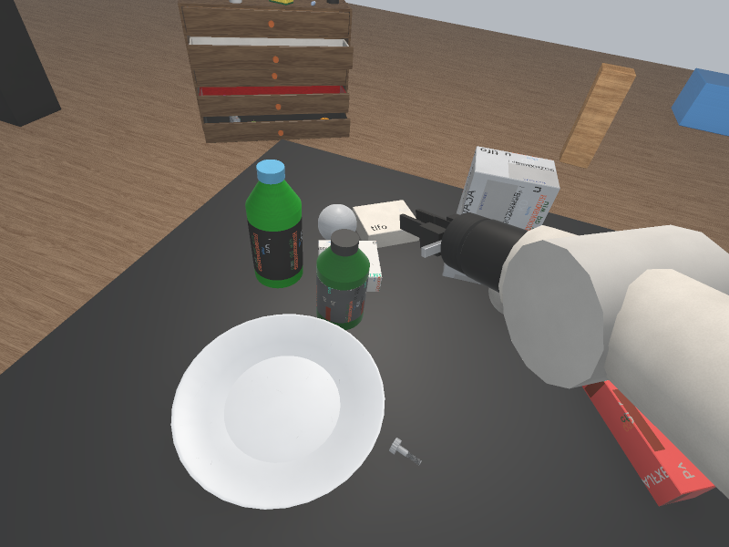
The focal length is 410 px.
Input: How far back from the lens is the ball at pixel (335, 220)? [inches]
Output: 22.3
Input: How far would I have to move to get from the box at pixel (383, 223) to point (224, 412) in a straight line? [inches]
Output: 13.1
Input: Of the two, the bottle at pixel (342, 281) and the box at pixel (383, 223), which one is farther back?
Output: box
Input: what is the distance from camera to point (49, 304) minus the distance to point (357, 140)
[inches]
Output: -36.9
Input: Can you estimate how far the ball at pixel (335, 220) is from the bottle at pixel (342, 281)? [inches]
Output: 6.1
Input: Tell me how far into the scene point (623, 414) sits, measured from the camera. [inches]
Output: 16.2
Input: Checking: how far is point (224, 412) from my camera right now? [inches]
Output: 15.9
